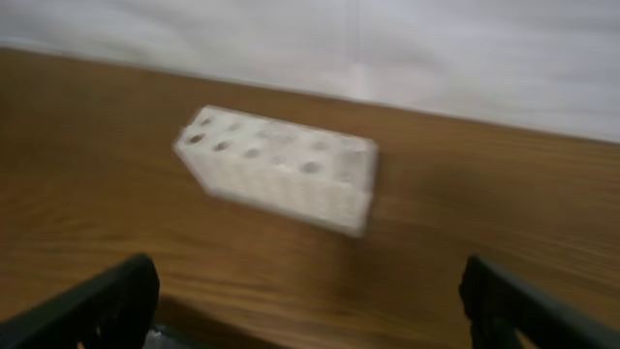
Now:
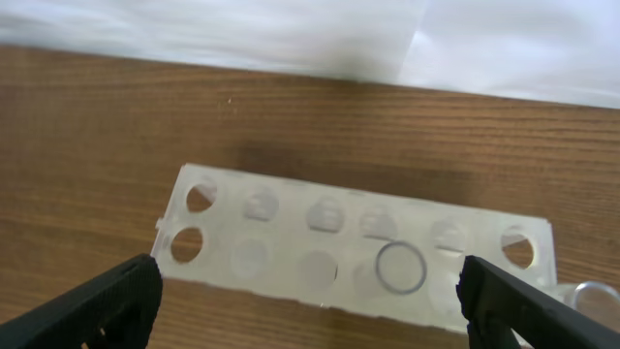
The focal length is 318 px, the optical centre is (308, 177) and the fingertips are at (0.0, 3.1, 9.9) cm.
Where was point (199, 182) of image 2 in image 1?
[209, 115]
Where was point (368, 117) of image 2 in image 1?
[332, 114]
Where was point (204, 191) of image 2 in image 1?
[210, 118]
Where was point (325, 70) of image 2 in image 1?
[308, 87]
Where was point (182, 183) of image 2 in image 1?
[201, 115]
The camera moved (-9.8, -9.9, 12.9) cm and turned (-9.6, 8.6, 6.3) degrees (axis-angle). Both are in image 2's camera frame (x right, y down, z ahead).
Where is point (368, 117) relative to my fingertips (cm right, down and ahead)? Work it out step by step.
Same point in image 1: (332, 114)
Lens distortion: small
Corrected for the turn = (332, 114) rotated by (9.6, -8.6, -6.3) degrees = (274, 56)
Parallax in x = 274 - 368 = -94 px
Pixels from centre = 274 - 308 = -34 px
Depth = (focal length * move right - pixels from centre * move ahead) / parallax = (318 * (-9.8) - (-34) * 12.9) / (-94) = (-3116.4 - (-438.6)) / (-94) = -2677.8 / (-94) = 28.5 cm
Right of the camera = (x - centre x) * depth / focal length = (368 - 308) * 28.5 / 318 = 5.4 cm
Down from the camera = (y - centre y) * depth / focal length = (117 - 177) * 28.5 / 318 = -5.4 cm
Offset = (right, down, depth) - fingertips = (5.4, -5.4, 28.5) - (0.0, 3.1, 9.9) = (5.4, -8.5, 18.6) cm
Between the fingers? no
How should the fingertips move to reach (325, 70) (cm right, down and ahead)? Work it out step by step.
Same point in image 1: (308, 87)
Lens distortion: small
Corrected for the turn = (308, 87) rotated by (9.6, -8.6, -6.3) degrees = (244, 28)
Parallax in x = 244 - 325 = -81 px
Pixels from centre = 244 - 308 = -64 px
Depth = (focal length * move right - pixels from centre * move ahead) / parallax = (318 * (-9.8) - (-64) * 12.9) / (-81) = (-3116.4 - (-825.6)) / (-81) = -2290.8 / (-81) = 28.3 cm
Right of the camera = (x - centre x) * depth / focal length = (325 - 308) * 28.3 / 318 = 1.5 cm
Down from the camera = (y - centre y) * depth / focal length = (70 - 177) * 28.3 / 318 = -9.5 cm
Offset = (right, down, depth) - fingertips = (1.5, -9.5, 28.3) - (0.0, 3.1, 9.9) = (1.5, -12.6, 18.4) cm
Between the fingers? no
